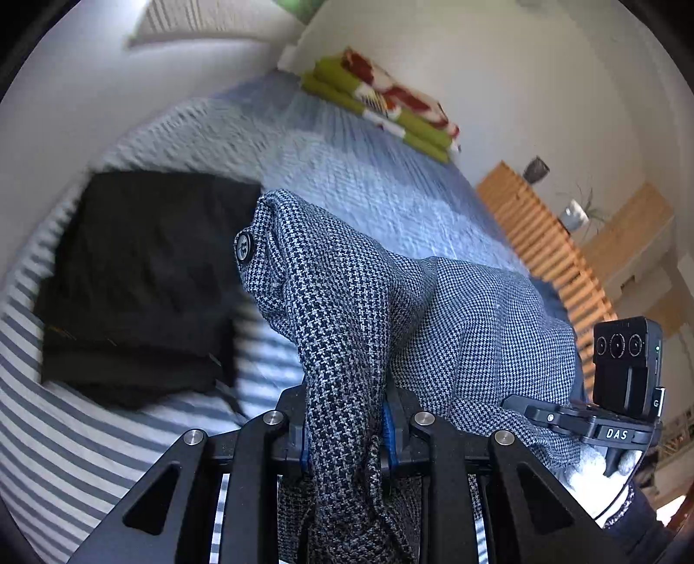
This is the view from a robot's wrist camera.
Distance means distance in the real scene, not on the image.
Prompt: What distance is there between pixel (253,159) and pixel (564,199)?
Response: 156.5 centimeters.

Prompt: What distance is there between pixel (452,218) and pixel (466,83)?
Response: 132.1 centimeters.

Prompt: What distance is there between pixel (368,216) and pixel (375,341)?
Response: 46.8 centimeters.

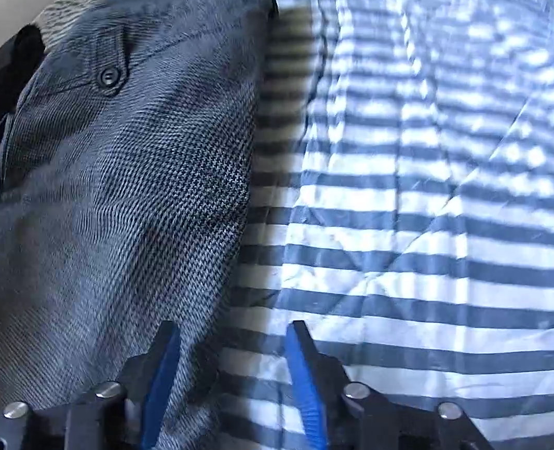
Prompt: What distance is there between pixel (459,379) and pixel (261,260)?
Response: 11.4 centimeters.

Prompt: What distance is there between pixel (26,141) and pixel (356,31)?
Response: 27.7 centimeters.

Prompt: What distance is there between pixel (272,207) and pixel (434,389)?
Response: 12.1 centimeters.

